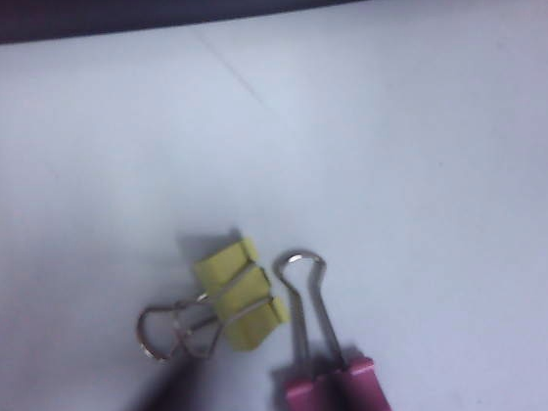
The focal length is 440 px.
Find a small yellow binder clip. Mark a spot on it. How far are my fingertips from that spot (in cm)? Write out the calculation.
Where the fingertips would meet: pixel (260, 357), depth ≈ 9.5 cm
Small yellow binder clip: pixel (238, 286), depth ≈ 11.4 cm
Ahead = object depth - fingertip depth = 11.4 - 9.5 = 1.9 cm
Right of the fingertips ≈ -0.8 cm
Down from the fingertips ≈ -1.1 cm
Total distance = sqrt(ahead^2 + right^2 + down^2) = sqrt(1.9^2 + (-0.8)^2 + (-1.1)^2) = 2.3 cm
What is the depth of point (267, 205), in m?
0.123
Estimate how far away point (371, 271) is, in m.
0.128
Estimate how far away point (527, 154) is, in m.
0.146
